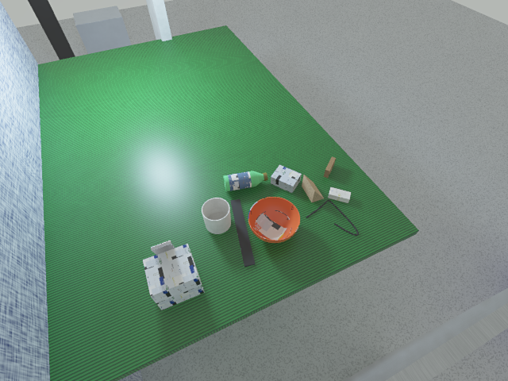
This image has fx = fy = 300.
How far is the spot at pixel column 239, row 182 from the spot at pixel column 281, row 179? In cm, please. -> 15.4 cm.
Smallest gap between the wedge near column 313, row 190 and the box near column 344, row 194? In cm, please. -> 1.4 cm.
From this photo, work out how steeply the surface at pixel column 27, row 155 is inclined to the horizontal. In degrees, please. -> 90 deg.
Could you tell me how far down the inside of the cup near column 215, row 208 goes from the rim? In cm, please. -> 8.0 cm.
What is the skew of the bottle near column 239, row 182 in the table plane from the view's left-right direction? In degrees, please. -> 12 deg.
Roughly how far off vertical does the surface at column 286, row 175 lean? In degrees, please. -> 90 deg.
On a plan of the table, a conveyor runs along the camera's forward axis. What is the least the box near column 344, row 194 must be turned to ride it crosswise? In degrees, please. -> 19 deg.
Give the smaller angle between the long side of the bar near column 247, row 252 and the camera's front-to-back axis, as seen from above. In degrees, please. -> 12 deg.
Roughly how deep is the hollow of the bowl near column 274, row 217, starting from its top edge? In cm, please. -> 6.8 cm.
